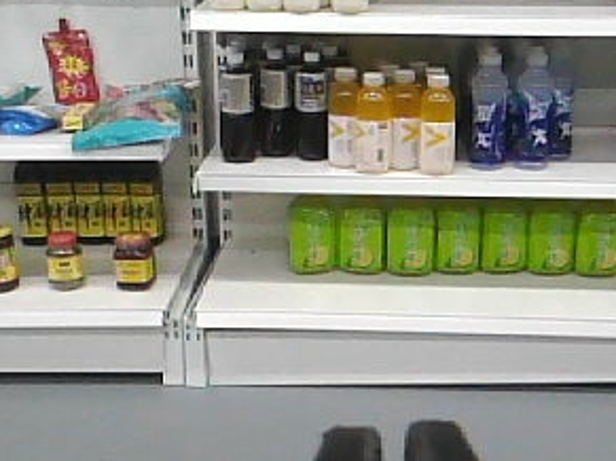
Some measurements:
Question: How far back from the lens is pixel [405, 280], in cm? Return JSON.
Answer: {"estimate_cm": 210.4}

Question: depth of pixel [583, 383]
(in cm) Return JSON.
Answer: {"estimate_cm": 200.5}

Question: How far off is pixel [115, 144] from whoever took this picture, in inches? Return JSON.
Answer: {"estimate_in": 77.2}

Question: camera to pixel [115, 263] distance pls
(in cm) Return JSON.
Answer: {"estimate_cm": 209.5}

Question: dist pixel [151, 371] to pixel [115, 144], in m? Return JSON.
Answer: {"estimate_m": 0.442}

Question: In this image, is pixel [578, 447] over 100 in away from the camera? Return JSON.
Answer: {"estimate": false}

